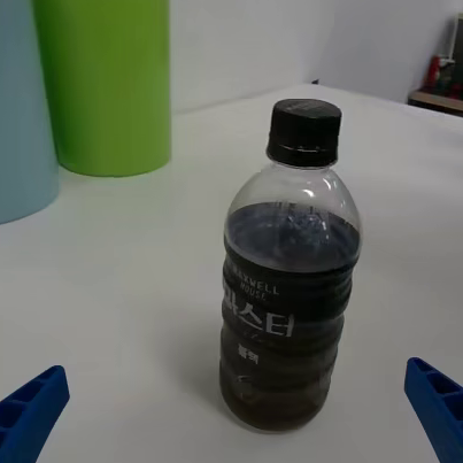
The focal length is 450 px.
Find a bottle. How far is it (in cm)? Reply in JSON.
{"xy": [293, 244], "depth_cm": 20.1}
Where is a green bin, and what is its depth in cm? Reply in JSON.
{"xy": [105, 51], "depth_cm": 48.0}
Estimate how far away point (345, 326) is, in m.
0.347
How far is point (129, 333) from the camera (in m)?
0.331
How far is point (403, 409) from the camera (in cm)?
28.2
